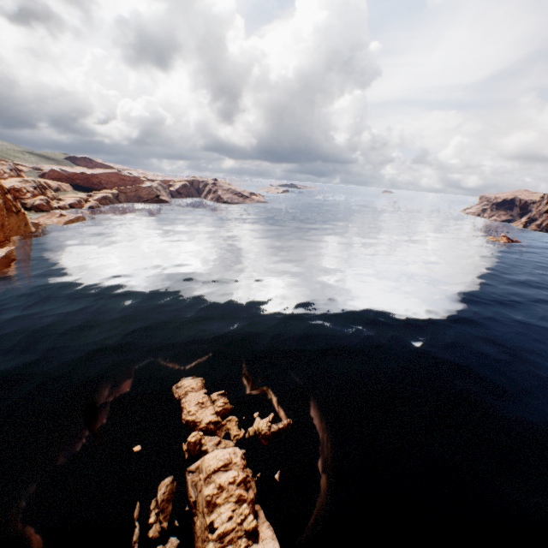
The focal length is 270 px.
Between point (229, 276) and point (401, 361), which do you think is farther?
point (229, 276)

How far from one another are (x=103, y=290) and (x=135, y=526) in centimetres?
3124

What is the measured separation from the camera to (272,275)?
4775 cm

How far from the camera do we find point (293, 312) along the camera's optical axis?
35500 millimetres

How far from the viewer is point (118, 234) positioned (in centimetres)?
6750

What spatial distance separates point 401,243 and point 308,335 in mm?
58586

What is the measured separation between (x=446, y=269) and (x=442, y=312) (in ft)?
77.6

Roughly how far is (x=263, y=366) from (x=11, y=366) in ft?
70.7

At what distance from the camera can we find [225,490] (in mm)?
13500

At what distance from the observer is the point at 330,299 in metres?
40.1

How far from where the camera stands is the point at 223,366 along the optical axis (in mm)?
25266

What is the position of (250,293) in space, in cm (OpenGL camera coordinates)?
(-347, -284, -4034)

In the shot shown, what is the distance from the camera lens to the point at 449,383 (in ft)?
82.0

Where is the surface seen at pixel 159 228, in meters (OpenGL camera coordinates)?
(-31.91, 12.79, -76.50)

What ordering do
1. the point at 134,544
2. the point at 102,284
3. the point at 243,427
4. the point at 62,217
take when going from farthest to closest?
1. the point at 62,217
2. the point at 102,284
3. the point at 243,427
4. the point at 134,544

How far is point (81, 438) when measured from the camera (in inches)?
704

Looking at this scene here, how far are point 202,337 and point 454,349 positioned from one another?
2742cm

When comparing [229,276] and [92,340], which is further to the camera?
[229,276]

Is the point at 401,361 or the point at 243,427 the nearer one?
the point at 243,427

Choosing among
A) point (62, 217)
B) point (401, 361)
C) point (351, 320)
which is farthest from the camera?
point (62, 217)

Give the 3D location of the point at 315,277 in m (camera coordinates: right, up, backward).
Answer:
(7.27, -0.67, -47.97)

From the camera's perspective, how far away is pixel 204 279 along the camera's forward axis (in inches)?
1735

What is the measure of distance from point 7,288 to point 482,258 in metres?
93.2
